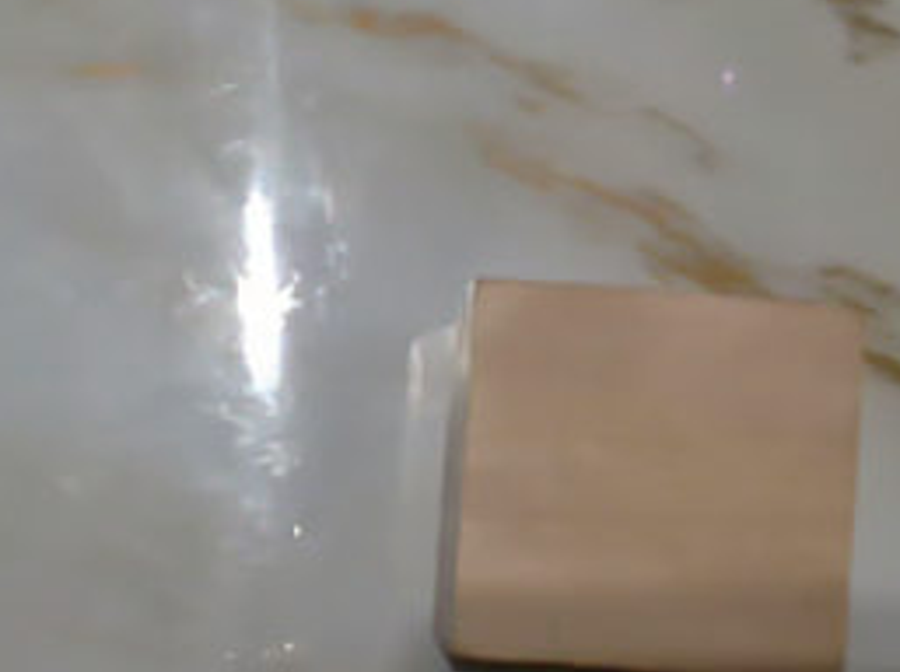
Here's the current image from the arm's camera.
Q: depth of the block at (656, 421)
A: About 20.1 centimetres
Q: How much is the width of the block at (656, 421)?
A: About 5.1 centimetres
